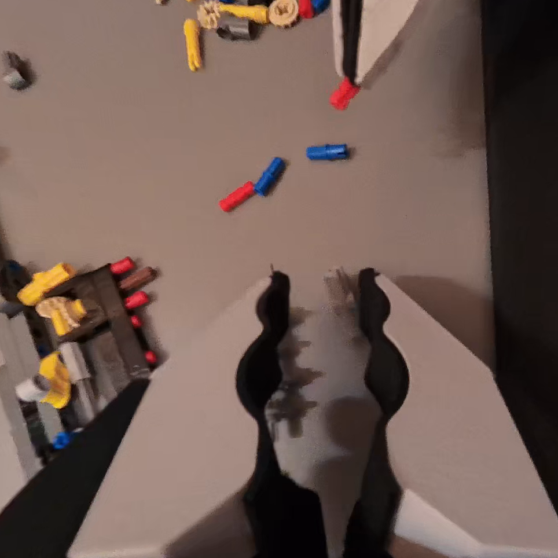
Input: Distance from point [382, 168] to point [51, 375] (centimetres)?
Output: approximately 14.7cm
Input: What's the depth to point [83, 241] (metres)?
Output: approximately 0.213m
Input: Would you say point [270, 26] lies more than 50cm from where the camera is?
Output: no
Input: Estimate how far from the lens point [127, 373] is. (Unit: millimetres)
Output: approximately 181mm
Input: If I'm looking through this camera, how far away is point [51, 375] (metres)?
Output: approximately 0.184m
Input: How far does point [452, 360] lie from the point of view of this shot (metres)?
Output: approximately 0.095m
